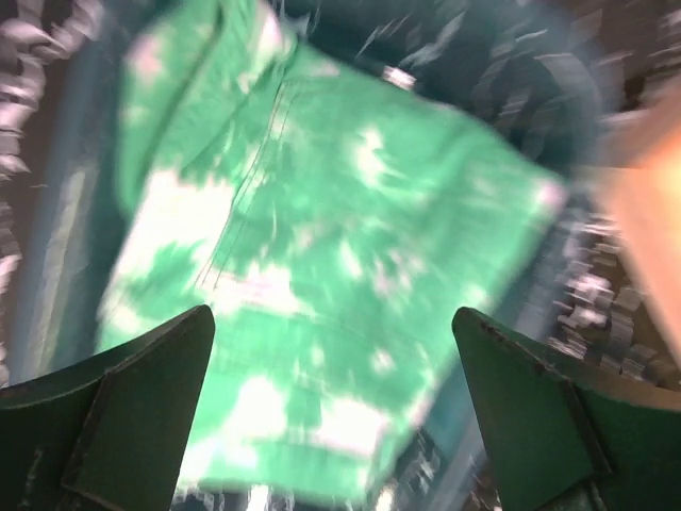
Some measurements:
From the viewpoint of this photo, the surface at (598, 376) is 83 mm away.
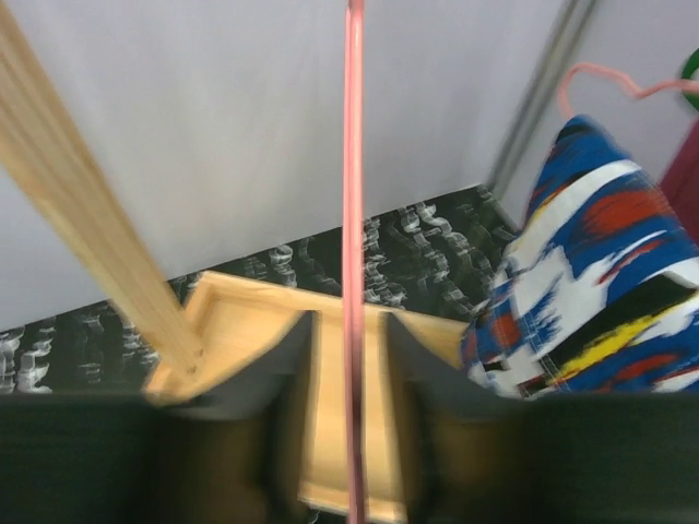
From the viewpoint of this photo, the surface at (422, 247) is 681 mm away.
